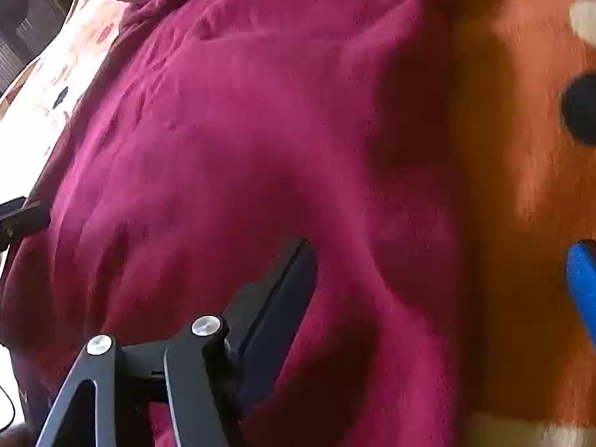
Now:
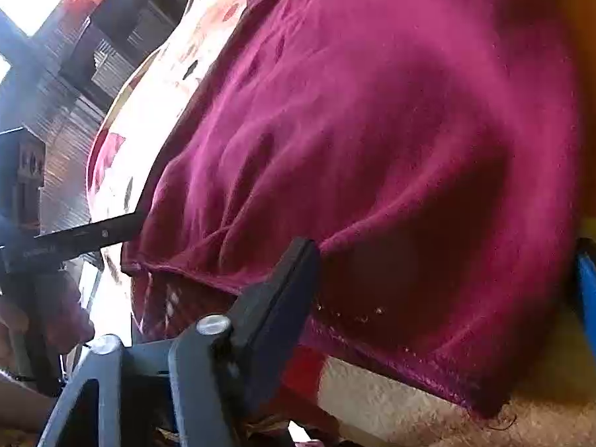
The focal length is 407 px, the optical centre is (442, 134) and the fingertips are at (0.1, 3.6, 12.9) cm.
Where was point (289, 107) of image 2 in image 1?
[143, 199]
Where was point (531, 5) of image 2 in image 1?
[415, 121]
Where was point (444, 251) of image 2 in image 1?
[312, 430]
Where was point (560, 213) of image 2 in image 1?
[440, 401]
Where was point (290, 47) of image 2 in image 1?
[148, 112]
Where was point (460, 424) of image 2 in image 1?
out of view
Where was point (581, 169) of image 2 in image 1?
[461, 359]
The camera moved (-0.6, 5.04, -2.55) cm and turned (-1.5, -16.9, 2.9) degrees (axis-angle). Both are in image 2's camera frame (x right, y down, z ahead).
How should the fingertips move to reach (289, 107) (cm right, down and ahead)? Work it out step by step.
Match in image 1: (143, 199)
Lens distortion: too large to triangulate
Depth by eye: about 22.3 cm
Right of the camera: about -8.8 cm
Down from the camera: about -1.6 cm
Offset = (right, down, depth) - fingertips = (-8.8, -1.6, 22.3) - (0.1, 3.6, 12.9) = (-8.9, -5.2, 9.4) cm
Between the fingers? no
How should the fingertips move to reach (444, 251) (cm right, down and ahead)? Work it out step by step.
Match in image 1: (312, 430)
Lens distortion: too large to triangulate
Depth by eye: about 12.8 cm
Right of the camera = (x - centre x) * depth / focal length = (444 - 442) * 12.8 / 407 = 0.1 cm
Down from the camera = (y - centre y) * depth / focal length = (251 - 134) * 12.8 / 407 = 3.7 cm
Offset = (right, down, depth) - fingertips = (0.1, 3.7, 12.8) - (0.1, 3.6, 12.9) = (0.0, 0.1, -0.1) cm
Between the fingers? yes
